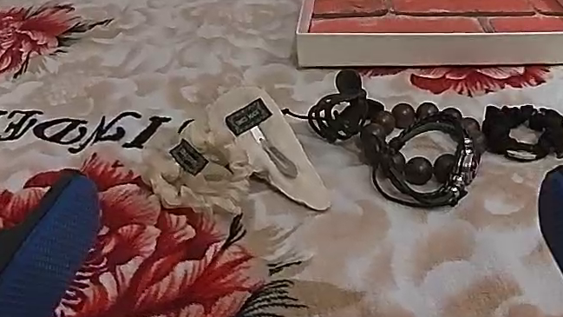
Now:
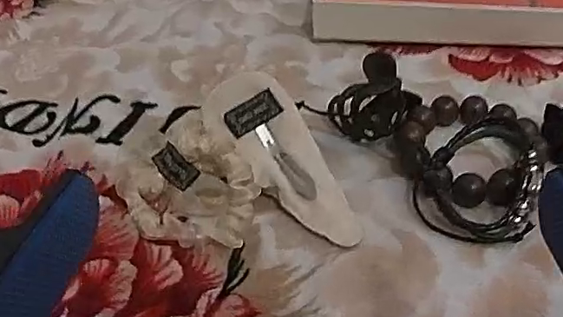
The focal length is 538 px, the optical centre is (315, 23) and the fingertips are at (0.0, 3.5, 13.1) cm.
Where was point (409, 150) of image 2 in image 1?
[371, 142]
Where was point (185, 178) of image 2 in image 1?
[196, 165]
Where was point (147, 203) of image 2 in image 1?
[168, 182]
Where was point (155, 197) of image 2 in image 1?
[174, 179]
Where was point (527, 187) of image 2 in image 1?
[462, 164]
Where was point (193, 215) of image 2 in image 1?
[202, 193]
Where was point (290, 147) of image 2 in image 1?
[277, 141]
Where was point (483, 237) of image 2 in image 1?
[427, 203]
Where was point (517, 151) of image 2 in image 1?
[456, 140]
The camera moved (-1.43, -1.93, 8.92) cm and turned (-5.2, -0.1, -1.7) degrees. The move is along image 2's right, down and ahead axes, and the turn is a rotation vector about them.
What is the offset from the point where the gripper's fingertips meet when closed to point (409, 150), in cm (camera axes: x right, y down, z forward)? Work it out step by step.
Same point in image 1: (371, 142)
Lens distortion: small
With the camera's turn undone = (371, 142) rotated by (5.2, 0.1, 1.7) degrees = (368, 93)
Disparity in y = 93 − 150 = -57 px
Pixels from centre = 93 − 23 = 70 px
Depth = (focal length × move down − pixels from centre × move ahead) ÷ disparity = (538 × (-1.93) − 70 × 8.92) ÷ (-57) = (-1038.34 − 624.4) ÷ (-57) = -1662.74 ÷ (-57) = 29.2 cm
Right of the camera ≈ 5.3 cm
Down from the camera ≈ 7.1 cm
From the fingertips = (right, down, depth) − fingertips = (5.3, 7.1, 29.2) − (0.0, 3.5, 13.1) = (5.3, 3.6, 16.1) cm
Between the fingers? no
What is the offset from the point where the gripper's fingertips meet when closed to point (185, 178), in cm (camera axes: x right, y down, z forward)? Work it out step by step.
Same point in image 1: (196, 165)
Lens distortion: small
With the camera's turn undone = (196, 165) rotated by (5.2, 0.1, 1.7) degrees = (196, 110)
Disparity in y = 110 − 178 = -68 px
Pixels from centre = 110 − 23 = 87 px
Depth = (focal length × move down − pixels from centre × move ahead) ÷ disparity = (538 × (-1.93) − 87 × 8.92) ÷ (-68) = (-1038.34 − 776.04) ÷ (-68) = -1814.38 ÷ (-68) = 26.7 cm
Right of the camera ≈ -6.8 cm
Down from the camera ≈ 8.1 cm
From the fingertips = (right, down, depth) − fingertips = (-6.8, 8.1, 26.7) − (0.0, 3.5, 13.1) = (-6.8, 4.6, 13.6) cm
Between the fingers? no
